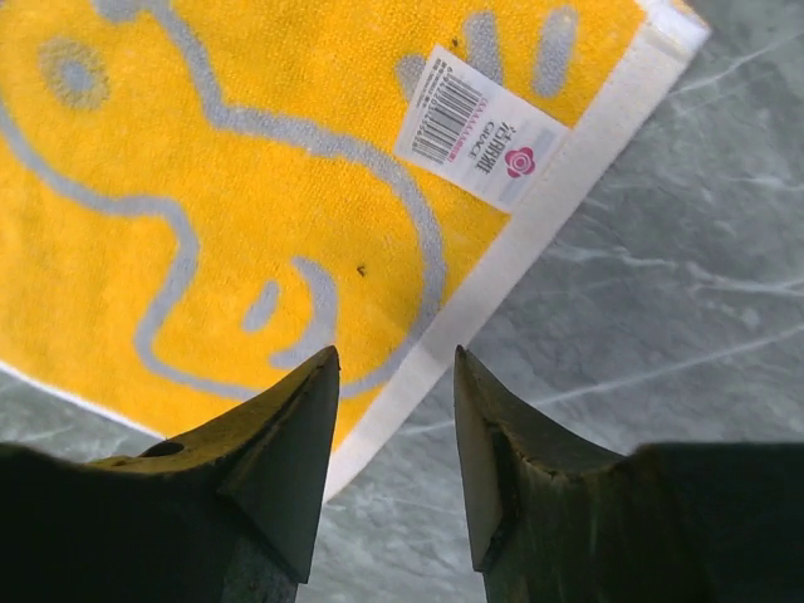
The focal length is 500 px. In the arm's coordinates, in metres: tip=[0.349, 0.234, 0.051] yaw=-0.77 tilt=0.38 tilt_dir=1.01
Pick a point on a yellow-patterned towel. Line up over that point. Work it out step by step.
Yellow-patterned towel: pixel (216, 219)
Spot straight below the gripper: (406, 303)
Offset right in the image ≈ -0.065 m
Offset up in the image ≈ 0.031 m
Image right, in the arm's axes = (cos(yaw), sin(yaw)) = (cos(-0.77), sin(-0.77)) = (0.718, -0.696)
Image up, in the arm's axes = (-sin(yaw), cos(yaw)) = (0.696, 0.718)
Move = offset right × image right + offset up × image up = -0.065 × (0.718, -0.696) + 0.031 × (0.696, 0.718) = (-0.025, 0.067) m
Target = tip + move = (0.349, 0.234) + (-0.025, 0.067) = (0.324, 0.301) m
Distance to move = √((-0.025)² + 0.067²) = 0.072 m
Lined up to begin with (within 0.02 m)? 0.072 ≥ 0.02, so no
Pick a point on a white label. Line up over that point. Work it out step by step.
White label: pixel (470, 132)
Spot straight below the gripper: (406, 303)
Offset right in the image ≈ 0.021 m
Offset up in the image ≈ 0.060 m
Image right, in the arm's axes = (cos(yaw), sin(yaw)) = (cos(-0.77), sin(-0.77)) = (0.718, -0.696)
Image up, in the arm's axes = (-sin(yaw), cos(yaw)) = (0.696, 0.718)
Move = offset right × image right + offset up × image up = 0.021 × (0.718, -0.696) + 0.060 × (0.696, 0.718) = (0.057, 0.028) m
Target = tip + move = (0.349, 0.234) + (0.057, 0.028) = (0.406, 0.262) m
Distance to move = √(0.057² + 0.028²) = 0.064 m
Lined up to begin with (within 0.02 m)? 0.064 ≥ 0.02, so no
